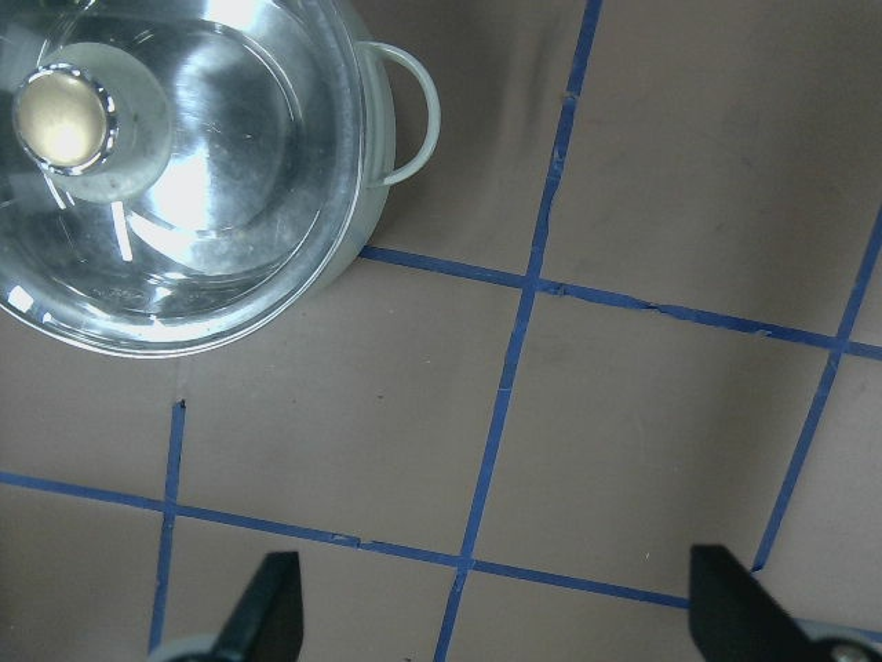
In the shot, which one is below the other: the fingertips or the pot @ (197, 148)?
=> the fingertips
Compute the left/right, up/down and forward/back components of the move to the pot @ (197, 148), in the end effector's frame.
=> 16.4 centimetres to the left, 14.3 centimetres up, 25.1 centimetres forward
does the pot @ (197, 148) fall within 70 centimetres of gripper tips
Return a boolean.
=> true
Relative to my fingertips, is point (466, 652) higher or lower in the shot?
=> lower
